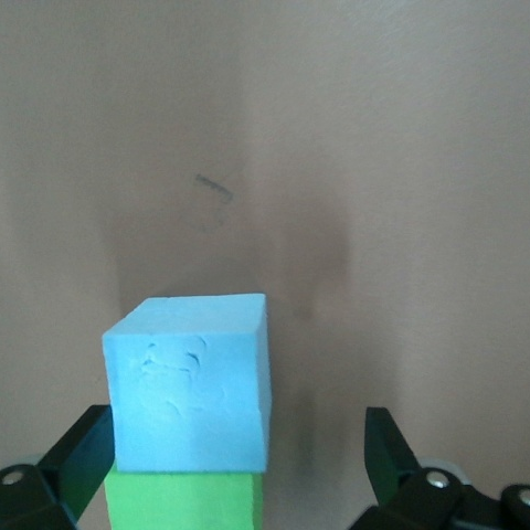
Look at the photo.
1. offset fingertips→the green block at (148,501), gripper frame, all three axes
[mm] Use signs: + is right and up and forward.
-38, -33, 6
2. Work out where to send the fingers, relative to themselves, to reach the blue block at (188,369). [mm] Positive means right and up and forward.
-19, 24, 1
